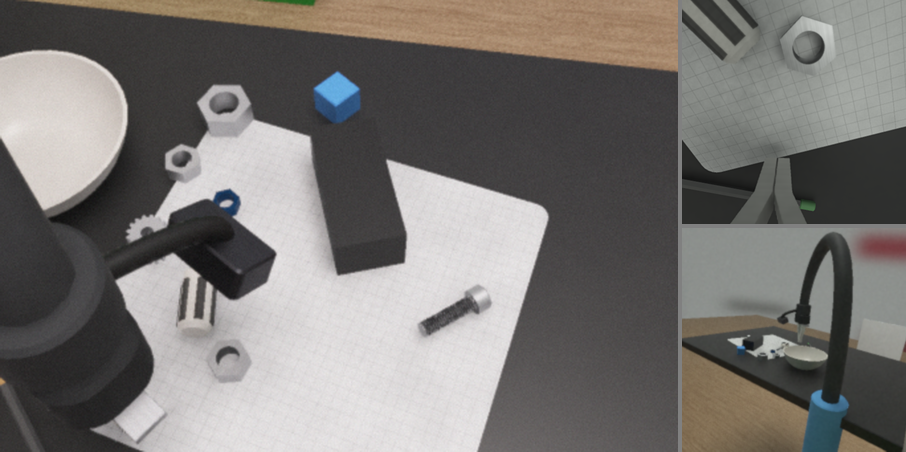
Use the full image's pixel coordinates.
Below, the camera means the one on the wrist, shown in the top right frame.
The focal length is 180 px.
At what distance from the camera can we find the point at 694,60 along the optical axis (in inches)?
4.31

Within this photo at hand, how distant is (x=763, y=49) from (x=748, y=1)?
25mm

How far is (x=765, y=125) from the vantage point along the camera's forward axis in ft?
0.43

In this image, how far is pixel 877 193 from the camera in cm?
16.6

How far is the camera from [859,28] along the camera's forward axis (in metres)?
0.10

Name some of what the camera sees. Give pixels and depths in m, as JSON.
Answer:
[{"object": "nut", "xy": [820, 57], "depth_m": 0.096}, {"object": "pencil", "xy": [724, 189], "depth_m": 0.157}]

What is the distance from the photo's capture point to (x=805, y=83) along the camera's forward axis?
11.6 centimetres

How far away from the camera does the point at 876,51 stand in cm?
10.6

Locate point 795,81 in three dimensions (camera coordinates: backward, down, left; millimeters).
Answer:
(-115, -19, -1)

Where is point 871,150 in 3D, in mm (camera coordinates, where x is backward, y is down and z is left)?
(-143, 29, -59)

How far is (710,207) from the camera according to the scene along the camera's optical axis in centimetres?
18.0

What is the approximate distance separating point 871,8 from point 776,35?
51 millimetres

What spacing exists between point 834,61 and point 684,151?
0.433ft

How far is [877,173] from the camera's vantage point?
0.15 metres
